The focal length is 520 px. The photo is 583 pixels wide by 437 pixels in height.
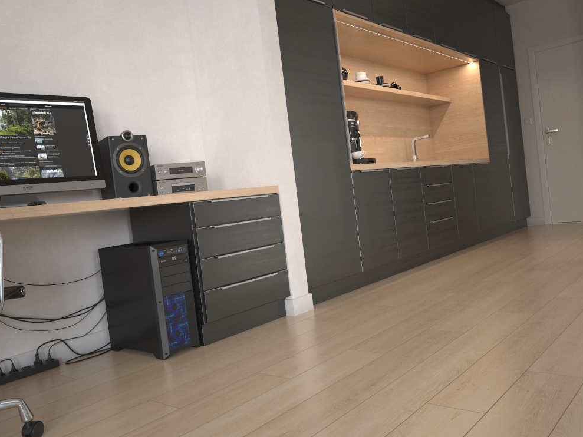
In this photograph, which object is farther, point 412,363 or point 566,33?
point 566,33

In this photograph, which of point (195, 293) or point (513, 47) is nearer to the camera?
point (195, 293)

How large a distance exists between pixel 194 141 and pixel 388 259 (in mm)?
1623

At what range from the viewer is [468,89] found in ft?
18.2

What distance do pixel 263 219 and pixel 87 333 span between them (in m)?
1.07

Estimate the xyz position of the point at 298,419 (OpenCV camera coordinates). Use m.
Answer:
(0.02, 0.61, 1.58)

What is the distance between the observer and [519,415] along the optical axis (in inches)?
56.6

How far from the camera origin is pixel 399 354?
2080 millimetres

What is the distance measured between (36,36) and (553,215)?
5.83 metres

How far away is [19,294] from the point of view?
178cm

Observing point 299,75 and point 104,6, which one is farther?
point 299,75

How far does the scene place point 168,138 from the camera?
3.14 m

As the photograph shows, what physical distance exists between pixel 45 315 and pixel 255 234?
3.62 ft

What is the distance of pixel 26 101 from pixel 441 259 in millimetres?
3387

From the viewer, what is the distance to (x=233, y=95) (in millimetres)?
3123

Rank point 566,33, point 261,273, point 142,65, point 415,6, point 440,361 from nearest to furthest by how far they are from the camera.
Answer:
point 440,361 → point 261,273 → point 142,65 → point 415,6 → point 566,33

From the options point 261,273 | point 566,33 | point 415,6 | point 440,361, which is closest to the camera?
point 440,361

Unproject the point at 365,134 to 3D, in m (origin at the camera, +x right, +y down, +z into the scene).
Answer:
(0.68, -0.77, 4.80)

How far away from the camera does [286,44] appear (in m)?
3.10

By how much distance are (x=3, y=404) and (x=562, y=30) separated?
656cm

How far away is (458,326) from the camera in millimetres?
2376

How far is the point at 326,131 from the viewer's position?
11.0 feet

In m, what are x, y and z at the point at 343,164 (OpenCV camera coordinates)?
(0.35, -0.36, 3.47)
